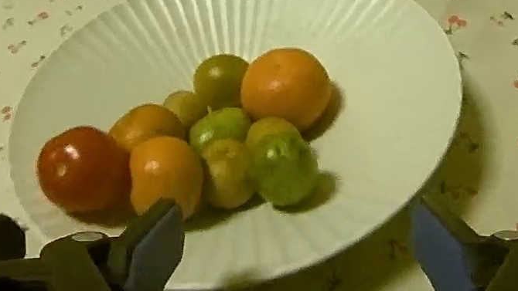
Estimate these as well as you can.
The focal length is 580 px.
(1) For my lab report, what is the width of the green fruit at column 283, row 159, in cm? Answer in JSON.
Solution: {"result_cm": 2.6}
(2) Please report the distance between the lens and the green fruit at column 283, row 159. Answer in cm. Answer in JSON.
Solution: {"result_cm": 21.9}
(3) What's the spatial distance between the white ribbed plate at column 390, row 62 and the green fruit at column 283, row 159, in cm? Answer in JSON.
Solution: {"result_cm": 8.4}
